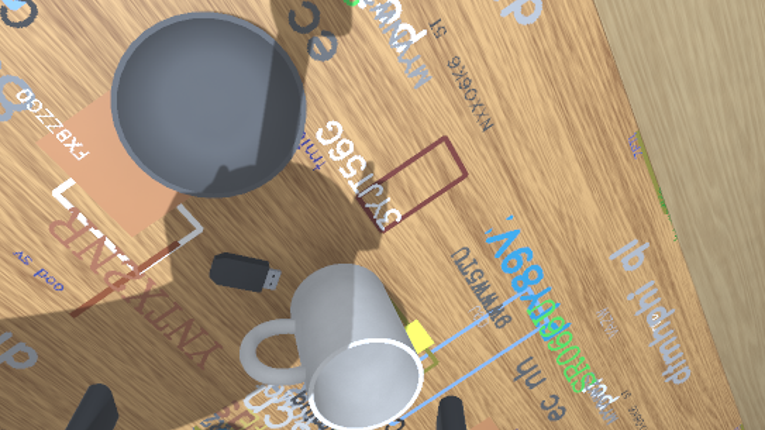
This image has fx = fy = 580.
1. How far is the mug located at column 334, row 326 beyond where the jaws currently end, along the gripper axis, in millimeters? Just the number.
171
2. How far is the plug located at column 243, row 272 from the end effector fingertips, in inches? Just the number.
10.2
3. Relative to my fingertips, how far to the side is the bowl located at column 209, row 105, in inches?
left: 3.0
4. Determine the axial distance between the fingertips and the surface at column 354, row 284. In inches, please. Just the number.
8.4
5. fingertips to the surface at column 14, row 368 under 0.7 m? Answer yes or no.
yes
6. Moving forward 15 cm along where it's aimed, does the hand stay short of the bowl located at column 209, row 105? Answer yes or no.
yes
